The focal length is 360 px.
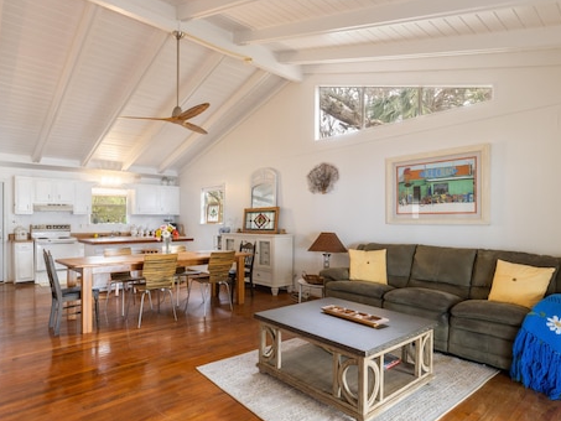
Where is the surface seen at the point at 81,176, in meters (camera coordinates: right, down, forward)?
(-4.41, -0.75, 7.60)

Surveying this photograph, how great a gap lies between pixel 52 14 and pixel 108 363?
3812mm

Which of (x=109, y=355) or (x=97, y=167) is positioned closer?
(x=109, y=355)

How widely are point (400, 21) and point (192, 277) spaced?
13.5 feet

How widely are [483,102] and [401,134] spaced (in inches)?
36.9

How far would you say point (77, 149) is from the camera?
6.91 metres

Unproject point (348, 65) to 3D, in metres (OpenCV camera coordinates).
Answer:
(0.95, -2.09, 5.44)

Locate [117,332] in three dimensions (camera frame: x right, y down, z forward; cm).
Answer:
(-183, 137, 384)

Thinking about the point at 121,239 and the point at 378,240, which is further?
the point at 121,239

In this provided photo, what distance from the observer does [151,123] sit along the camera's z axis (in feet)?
21.6

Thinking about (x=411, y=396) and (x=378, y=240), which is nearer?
(x=411, y=396)

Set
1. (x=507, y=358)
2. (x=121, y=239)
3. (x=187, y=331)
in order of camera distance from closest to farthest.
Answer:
(x=507, y=358)
(x=187, y=331)
(x=121, y=239)

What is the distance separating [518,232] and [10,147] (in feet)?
26.3

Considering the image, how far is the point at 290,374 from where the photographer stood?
2767mm

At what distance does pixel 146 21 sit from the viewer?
154 inches

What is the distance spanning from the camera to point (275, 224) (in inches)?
248

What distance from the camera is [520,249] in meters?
4.08

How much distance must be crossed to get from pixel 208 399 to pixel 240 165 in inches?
203

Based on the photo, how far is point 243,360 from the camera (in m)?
3.20

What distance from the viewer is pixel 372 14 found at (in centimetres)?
348

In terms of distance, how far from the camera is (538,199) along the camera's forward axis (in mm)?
3995

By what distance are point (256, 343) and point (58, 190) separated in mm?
5760

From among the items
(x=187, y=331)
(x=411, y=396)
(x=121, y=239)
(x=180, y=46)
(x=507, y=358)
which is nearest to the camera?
(x=411, y=396)
